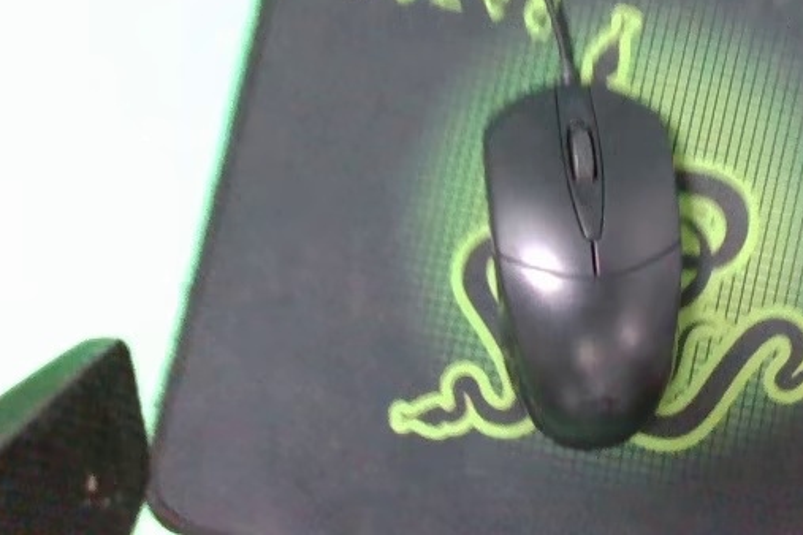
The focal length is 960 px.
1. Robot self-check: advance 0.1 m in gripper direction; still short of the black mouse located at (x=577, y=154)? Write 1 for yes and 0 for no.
1
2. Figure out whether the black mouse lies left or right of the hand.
right
